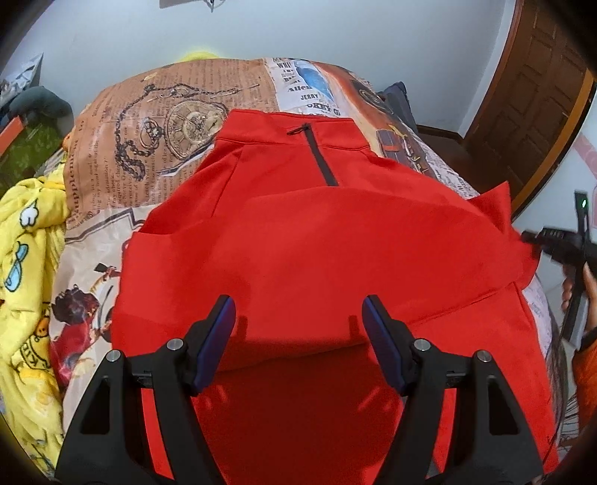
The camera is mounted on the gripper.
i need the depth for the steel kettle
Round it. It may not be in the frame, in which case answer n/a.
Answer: n/a
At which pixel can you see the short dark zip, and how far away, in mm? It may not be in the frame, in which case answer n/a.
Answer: <317, 156>, 257 mm
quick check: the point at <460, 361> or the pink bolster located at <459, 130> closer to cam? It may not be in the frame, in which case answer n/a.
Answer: n/a
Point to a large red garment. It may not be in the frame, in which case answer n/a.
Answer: <299, 231>
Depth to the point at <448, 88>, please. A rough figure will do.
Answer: 1189 mm
